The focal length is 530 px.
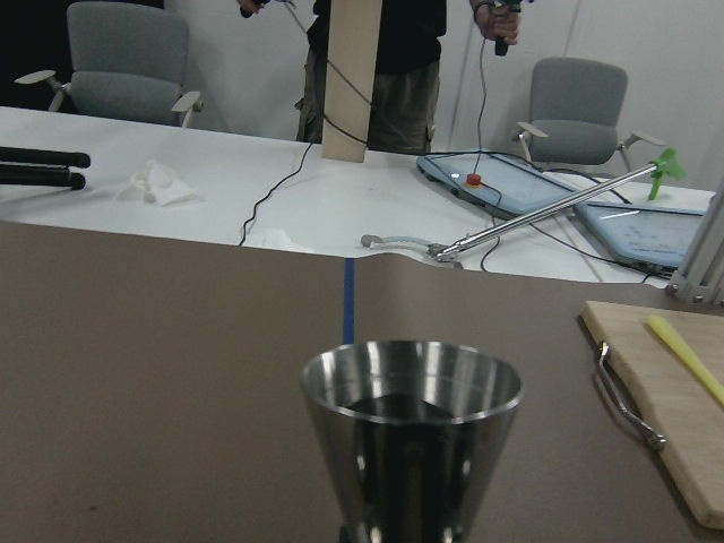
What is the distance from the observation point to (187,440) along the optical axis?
13.67 inches

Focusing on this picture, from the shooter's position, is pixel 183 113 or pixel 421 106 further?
pixel 183 113

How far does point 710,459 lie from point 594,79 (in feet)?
7.120

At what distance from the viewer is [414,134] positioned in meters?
1.516

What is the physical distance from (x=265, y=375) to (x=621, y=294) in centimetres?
39.7

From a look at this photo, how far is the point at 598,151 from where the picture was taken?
7.404ft

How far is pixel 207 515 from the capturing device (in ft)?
1.002

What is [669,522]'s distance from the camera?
338mm

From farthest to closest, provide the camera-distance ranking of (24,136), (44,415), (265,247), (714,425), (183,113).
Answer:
1. (183,113)
2. (24,136)
3. (265,247)
4. (714,425)
5. (44,415)

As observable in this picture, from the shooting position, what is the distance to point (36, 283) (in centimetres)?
47.0

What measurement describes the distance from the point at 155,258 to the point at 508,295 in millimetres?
363

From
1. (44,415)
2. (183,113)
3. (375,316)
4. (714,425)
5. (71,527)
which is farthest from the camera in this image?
(183,113)

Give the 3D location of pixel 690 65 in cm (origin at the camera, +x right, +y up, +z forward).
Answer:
(145.6, 93.1, 232.3)

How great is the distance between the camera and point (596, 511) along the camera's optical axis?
33.9 cm

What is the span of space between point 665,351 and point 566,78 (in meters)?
1.994

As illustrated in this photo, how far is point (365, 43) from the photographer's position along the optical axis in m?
1.026

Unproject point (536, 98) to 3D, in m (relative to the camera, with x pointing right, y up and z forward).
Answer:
(0.726, 0.732, 2.193)

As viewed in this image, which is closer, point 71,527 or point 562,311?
point 71,527

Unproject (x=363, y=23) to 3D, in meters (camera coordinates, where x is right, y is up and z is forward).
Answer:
(0.002, 0.482, 1.008)

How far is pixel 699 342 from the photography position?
0.490m

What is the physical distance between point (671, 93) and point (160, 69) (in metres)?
2.206

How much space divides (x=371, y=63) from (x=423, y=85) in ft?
1.480

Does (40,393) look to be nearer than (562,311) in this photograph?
Yes
